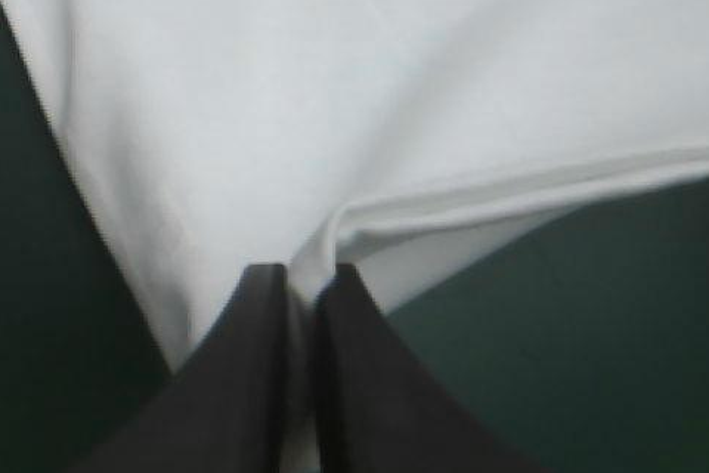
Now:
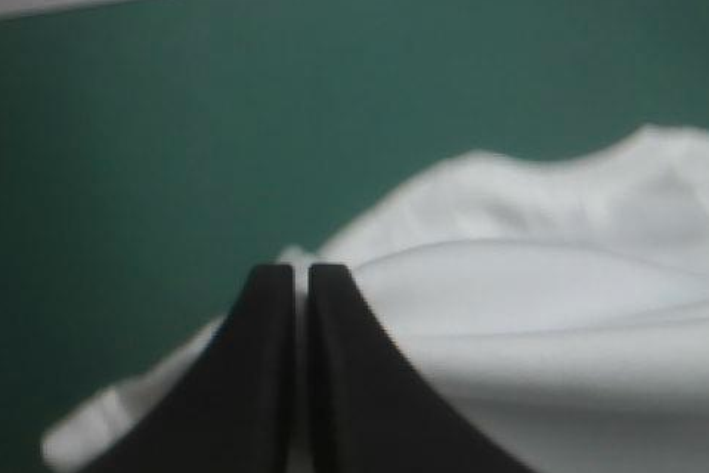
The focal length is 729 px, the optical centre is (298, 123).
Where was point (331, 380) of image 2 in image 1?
on the gripper
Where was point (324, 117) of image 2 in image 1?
out of view
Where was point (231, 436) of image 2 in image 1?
on the gripper
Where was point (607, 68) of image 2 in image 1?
out of view
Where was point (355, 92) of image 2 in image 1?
out of view
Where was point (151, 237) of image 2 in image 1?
out of view
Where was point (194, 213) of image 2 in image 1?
out of view
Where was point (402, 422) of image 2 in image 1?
on the gripper
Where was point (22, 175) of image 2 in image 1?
out of view
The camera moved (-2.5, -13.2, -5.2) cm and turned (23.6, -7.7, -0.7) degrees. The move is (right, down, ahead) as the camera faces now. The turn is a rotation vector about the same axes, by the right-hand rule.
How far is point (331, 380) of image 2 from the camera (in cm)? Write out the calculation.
Same point in image 1: it moves with the camera, so can't triangulate
Estimated depth ≈ 8.3 cm
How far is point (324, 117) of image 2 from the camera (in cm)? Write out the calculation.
Same point in image 1: out of view, so can't triangulate
Estimated depth ≈ 46.6 cm
